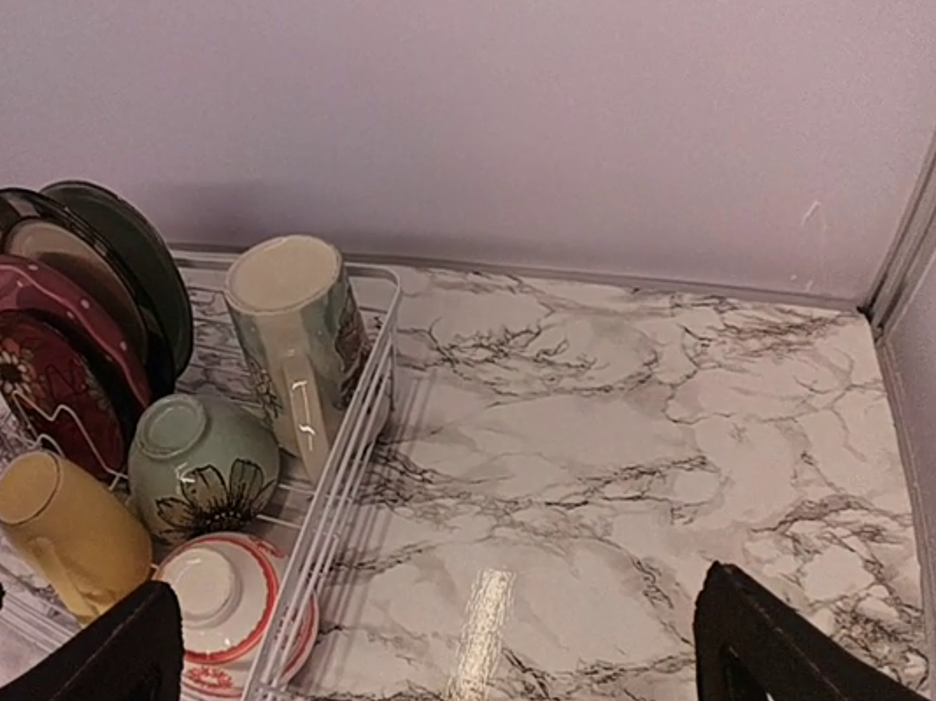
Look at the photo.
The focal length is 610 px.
For a person standing where the camera is and facing the same way, which hand, left or right, is farther from the mug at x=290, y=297?
A: left
B: right
B
Which side should I shove the mug from, right or left, so it slides out of the frame across the closer side edge?
A: left
B: right
B
